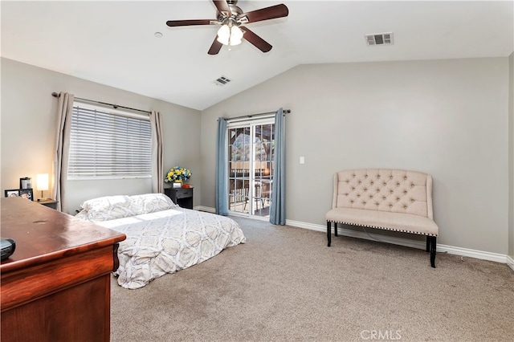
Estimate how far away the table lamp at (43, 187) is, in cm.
310.7
